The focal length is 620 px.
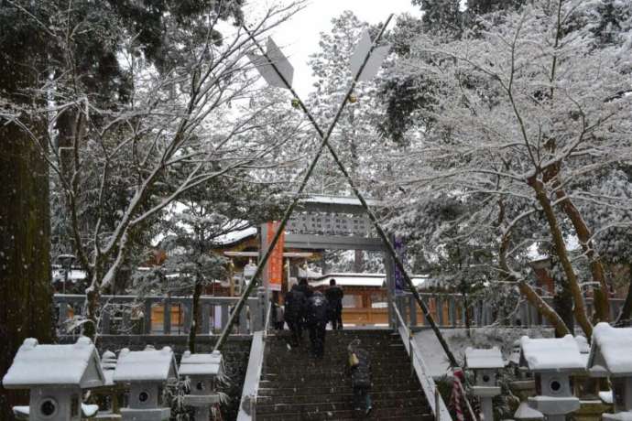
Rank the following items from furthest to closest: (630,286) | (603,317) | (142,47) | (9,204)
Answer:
(630,286) > (603,317) > (142,47) > (9,204)

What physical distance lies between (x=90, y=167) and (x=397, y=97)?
7724mm

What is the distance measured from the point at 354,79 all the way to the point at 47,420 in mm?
8440

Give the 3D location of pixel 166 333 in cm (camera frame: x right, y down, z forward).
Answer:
(-333, 274, 1391)

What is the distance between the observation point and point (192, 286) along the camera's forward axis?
13969 millimetres

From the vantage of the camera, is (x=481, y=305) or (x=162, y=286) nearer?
(x=162, y=286)

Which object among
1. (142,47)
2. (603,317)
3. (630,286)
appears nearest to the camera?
(142,47)

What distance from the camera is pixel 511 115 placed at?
33.4 feet

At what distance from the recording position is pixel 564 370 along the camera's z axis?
5.84 metres

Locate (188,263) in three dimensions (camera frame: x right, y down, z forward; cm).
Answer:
(-276, 114, 1352)

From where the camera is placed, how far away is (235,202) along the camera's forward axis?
550 inches

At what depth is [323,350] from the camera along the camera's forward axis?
14.2 metres

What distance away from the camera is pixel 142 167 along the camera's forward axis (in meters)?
8.27

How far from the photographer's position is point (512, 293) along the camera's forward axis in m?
16.9

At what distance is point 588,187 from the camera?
12.9m

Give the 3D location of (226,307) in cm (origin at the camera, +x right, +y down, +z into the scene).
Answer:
(-208, 227, 1457)

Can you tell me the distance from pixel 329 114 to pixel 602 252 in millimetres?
17294

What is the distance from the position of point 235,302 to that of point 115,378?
8.24 meters

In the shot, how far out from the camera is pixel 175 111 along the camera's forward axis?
324 inches

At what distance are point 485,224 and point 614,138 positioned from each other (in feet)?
10.6

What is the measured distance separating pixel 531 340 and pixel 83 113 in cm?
557

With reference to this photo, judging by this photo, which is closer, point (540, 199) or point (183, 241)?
point (540, 199)

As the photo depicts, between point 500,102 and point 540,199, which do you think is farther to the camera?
point 500,102
